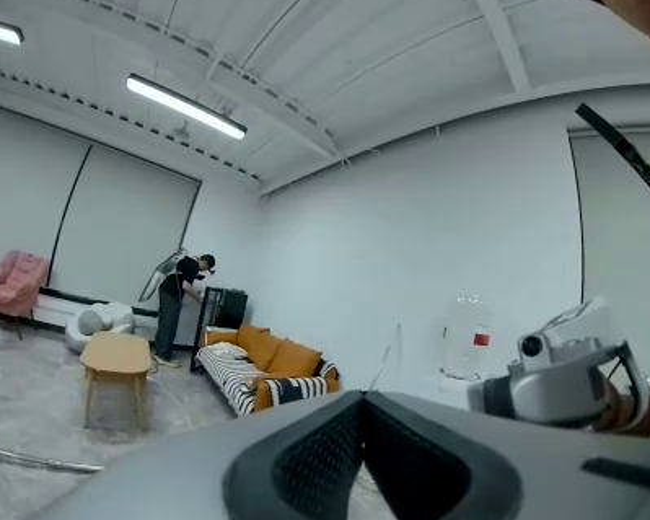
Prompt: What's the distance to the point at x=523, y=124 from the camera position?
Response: 4.3 ft

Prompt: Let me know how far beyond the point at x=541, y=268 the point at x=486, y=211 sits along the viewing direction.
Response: 1.1 ft

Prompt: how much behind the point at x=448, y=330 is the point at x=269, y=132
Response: 5.3 ft

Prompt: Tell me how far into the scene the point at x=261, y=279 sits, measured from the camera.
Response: 11.5 ft

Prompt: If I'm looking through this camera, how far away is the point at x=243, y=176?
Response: 13.2 ft

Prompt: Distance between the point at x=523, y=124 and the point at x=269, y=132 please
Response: 8.5 ft

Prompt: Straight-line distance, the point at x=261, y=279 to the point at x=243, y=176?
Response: 5.9 ft

